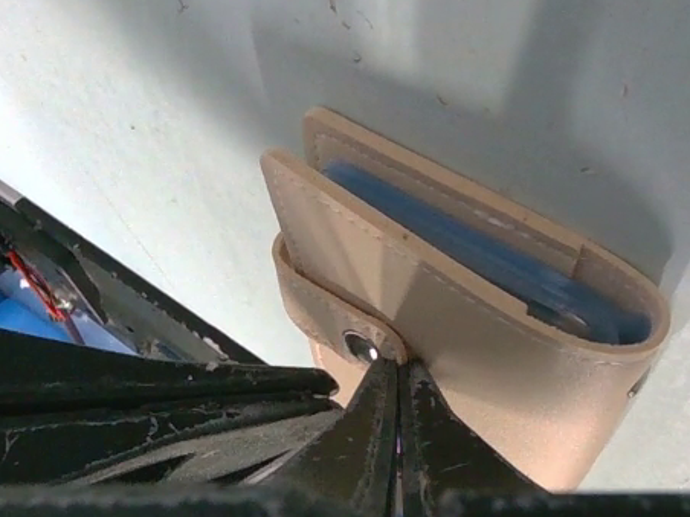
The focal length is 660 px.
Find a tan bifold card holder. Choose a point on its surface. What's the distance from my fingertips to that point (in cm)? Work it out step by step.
Where the fingertips would meet: at (399, 369), depth ≈ 14.9 cm
Tan bifold card holder: at (385, 299), depth ≈ 13.0 cm
Ahead = object depth - fingertip depth = 13.0 - 14.9 = -1.9 cm
Right of the fingertips ≈ -0.3 cm
Down from the fingertips ≈ -1.6 cm
Straight-line distance = √(ahead² + right² + down²) = √((-1.9)² + (-0.3)² + (-1.6)²) = 2.5 cm
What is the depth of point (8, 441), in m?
0.11
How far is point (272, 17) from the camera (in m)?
0.11
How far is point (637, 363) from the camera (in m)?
0.10
